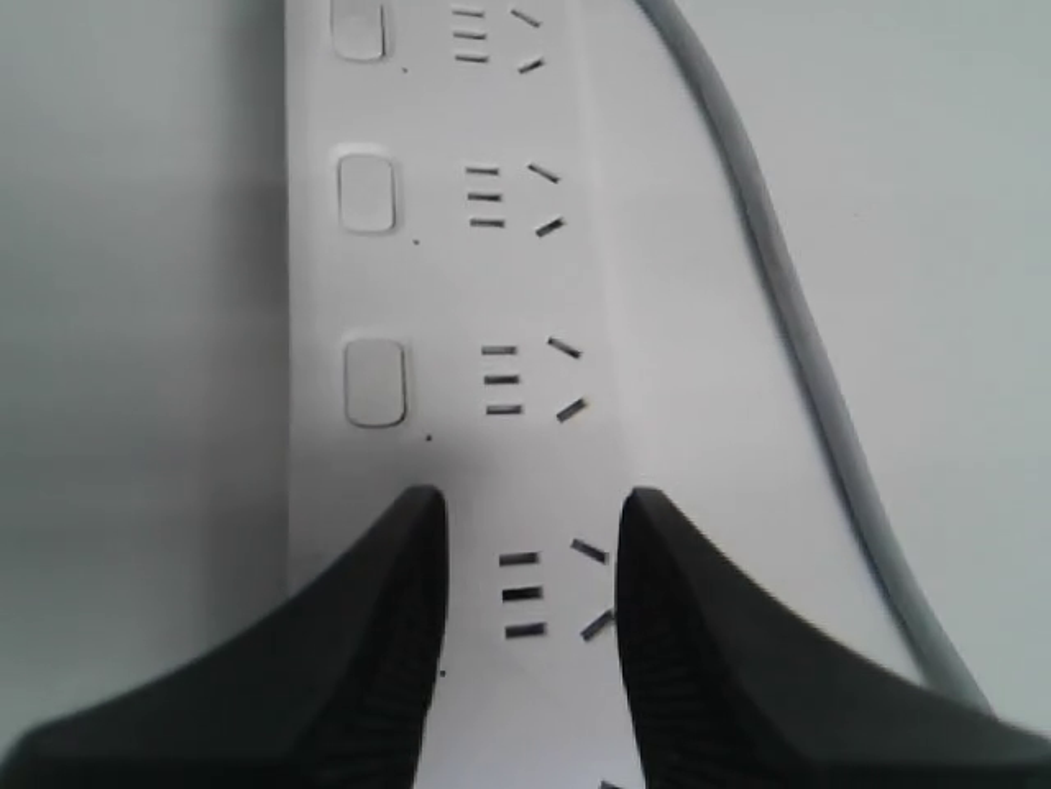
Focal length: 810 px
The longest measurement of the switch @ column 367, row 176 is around 0.7 inches.
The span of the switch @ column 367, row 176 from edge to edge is 0.4 inches.
